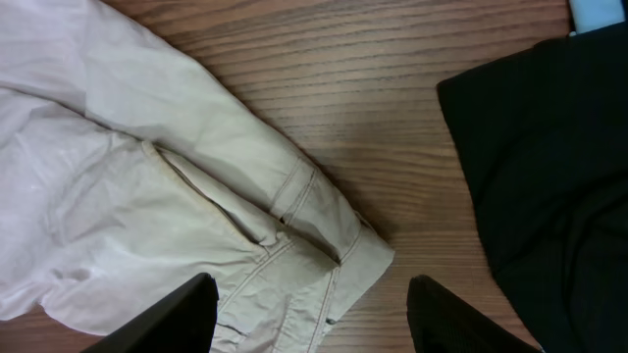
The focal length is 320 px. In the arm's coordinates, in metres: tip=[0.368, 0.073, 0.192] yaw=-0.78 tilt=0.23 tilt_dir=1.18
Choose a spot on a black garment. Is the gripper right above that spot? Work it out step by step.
Black garment: at (535, 107)
Going straight down, the gripper lands at: (331, 166)
Error right in the image ≈ 0.159 m
Error up in the image ≈ 0.053 m
Image right, in the arm's axes = (cos(yaw), sin(yaw)) = (cos(-0.78), sin(-0.78)) = (0.711, -0.703)
Image up, in the arm's axes = (-sin(yaw), cos(yaw)) = (0.703, 0.711)
Move = error right * image right + error up * image up = 0.159 * (0.711, -0.703) + 0.053 * (0.703, 0.711) = (0.150, -0.074) m
Target = tip + move = (0.368, 0.073) + (0.150, -0.074) = (0.518, -0.001) m
Length of the move = sqrt(0.150^2 + (-0.074)^2) = 0.167 m
Lined up (within 0.02 m)? 0.167 >= 0.02, so no
